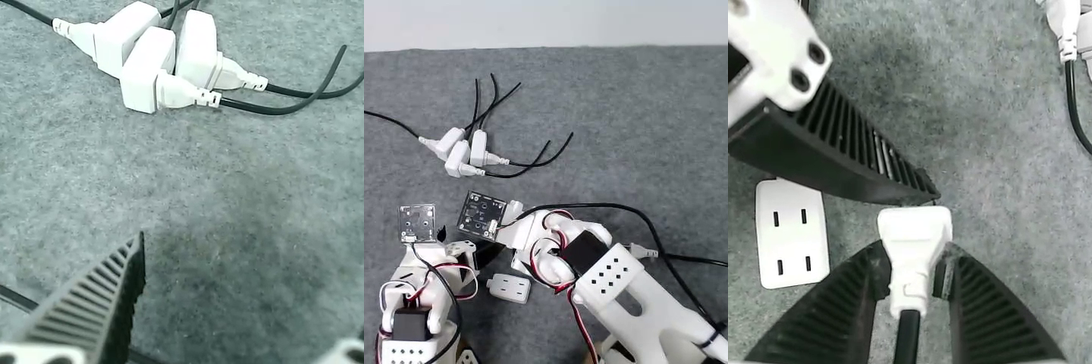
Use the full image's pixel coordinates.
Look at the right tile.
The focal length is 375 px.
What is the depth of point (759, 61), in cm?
7.5
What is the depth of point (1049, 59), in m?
0.242
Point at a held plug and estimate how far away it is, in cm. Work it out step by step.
Pixel: (913, 239)
Edges: (913, 206), (920, 311)
Apparent span = sqrt((920 - 913)^2 + (311 - 206)^2) = 105 px
Actual span: about 3.4 cm
Distance = focal length * actual span / apparent span = 375 * 3.4 / 105 = 12.1 cm
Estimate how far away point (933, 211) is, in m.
0.127
